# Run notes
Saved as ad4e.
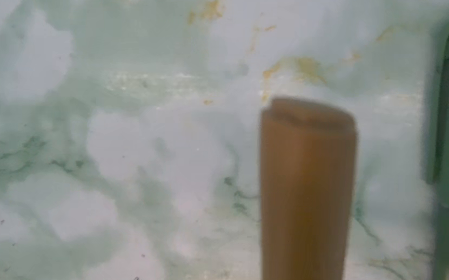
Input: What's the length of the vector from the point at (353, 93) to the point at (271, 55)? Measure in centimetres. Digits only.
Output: 3.1
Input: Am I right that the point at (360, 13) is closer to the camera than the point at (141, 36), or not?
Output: Yes
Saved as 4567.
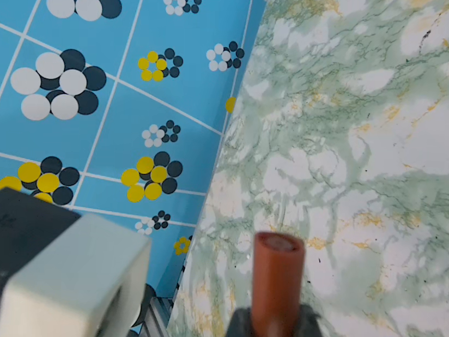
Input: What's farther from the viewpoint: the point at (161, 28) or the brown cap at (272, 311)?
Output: point at (161, 28)
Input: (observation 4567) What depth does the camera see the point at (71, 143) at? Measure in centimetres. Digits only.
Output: 58.4
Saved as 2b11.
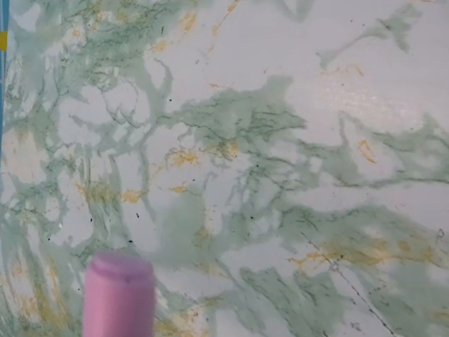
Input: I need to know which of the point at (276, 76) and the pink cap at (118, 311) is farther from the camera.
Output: point at (276, 76)
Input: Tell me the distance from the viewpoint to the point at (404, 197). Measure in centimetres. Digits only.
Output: 25.1
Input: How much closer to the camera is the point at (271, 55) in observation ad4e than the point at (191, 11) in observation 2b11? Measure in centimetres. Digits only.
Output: 20.1
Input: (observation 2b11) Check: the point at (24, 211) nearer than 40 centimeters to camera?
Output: No
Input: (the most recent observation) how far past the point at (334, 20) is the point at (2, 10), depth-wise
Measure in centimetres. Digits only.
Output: 31.2
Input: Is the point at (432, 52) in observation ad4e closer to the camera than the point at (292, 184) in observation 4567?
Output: Yes
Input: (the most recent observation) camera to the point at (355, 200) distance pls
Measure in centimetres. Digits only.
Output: 26.5
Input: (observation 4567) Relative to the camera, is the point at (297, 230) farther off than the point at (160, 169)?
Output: No
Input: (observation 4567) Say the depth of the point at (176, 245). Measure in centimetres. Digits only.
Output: 70.3
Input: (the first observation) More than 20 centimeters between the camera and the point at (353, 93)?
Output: No
